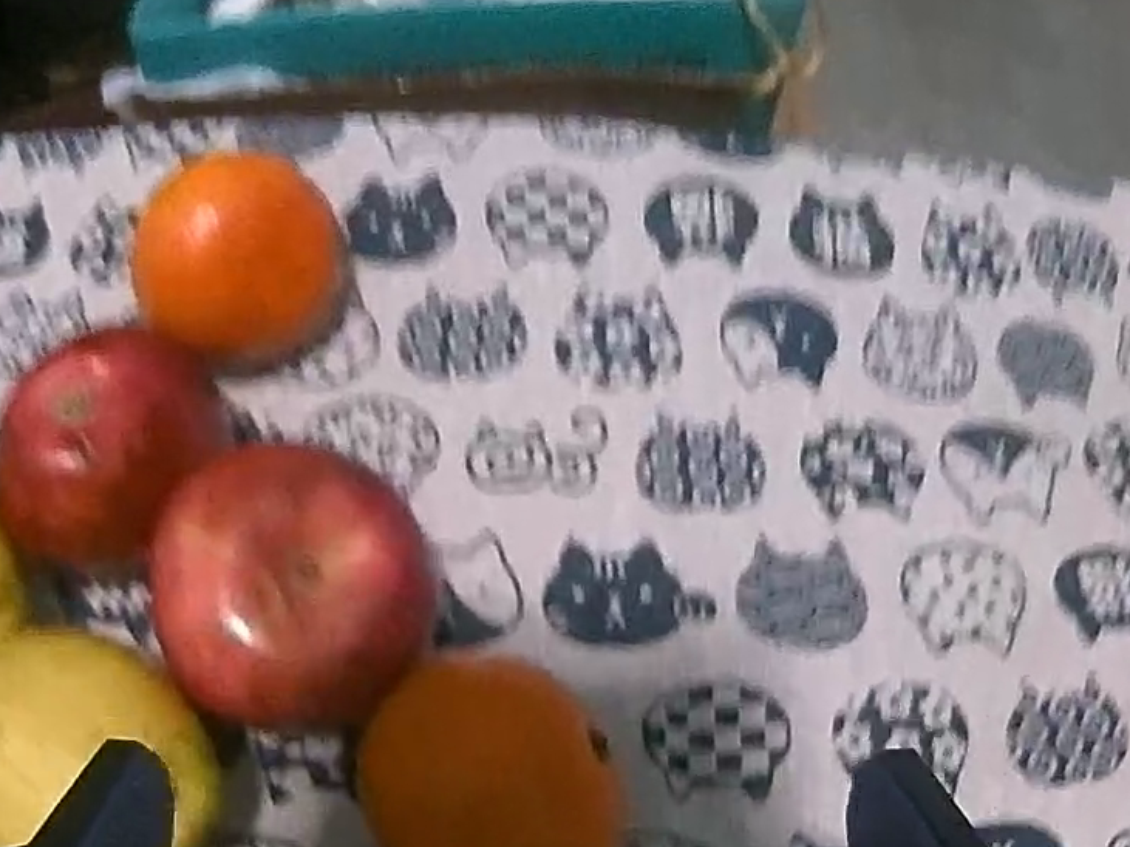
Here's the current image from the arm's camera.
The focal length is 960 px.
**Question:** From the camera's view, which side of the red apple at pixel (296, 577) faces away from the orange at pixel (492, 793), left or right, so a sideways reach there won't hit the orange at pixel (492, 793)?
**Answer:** left

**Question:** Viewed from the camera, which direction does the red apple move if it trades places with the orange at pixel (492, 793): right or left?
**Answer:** right

